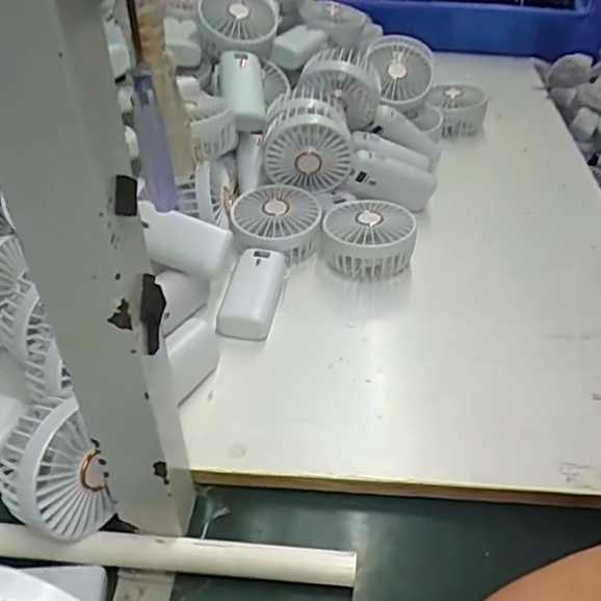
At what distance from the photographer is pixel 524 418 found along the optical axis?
46.8 cm

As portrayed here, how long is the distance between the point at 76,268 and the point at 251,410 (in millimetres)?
243

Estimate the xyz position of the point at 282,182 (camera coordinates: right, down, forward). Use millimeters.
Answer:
(-18, -119, 629)

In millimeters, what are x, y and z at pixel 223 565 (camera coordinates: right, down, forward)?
(-48, 164, 389)

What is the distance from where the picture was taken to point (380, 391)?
48.6 centimetres

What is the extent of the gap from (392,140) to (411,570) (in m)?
0.44

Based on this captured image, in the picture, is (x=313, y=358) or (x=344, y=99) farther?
(x=344, y=99)

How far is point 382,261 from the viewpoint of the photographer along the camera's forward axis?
57.7cm

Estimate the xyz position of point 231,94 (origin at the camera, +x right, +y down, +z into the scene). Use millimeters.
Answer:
(-74, -220, 666)

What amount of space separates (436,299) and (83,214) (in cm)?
38.6

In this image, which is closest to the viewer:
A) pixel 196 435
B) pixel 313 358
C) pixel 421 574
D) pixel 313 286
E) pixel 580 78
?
pixel 421 574

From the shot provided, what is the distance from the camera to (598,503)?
0.42 m

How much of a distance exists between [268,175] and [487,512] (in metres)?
0.37

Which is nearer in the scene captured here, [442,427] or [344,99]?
[442,427]

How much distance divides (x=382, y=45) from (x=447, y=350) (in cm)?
40.6

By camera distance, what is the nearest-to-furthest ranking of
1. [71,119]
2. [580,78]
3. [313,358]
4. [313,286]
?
[71,119], [313,358], [313,286], [580,78]

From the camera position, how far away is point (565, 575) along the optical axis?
1.119 feet

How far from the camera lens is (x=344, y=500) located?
440 mm

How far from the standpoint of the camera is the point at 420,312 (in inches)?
21.74

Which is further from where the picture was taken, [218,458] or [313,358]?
[313,358]

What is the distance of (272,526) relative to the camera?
42.4 cm

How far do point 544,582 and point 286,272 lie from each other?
323 millimetres

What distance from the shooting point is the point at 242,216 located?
59.1 centimetres
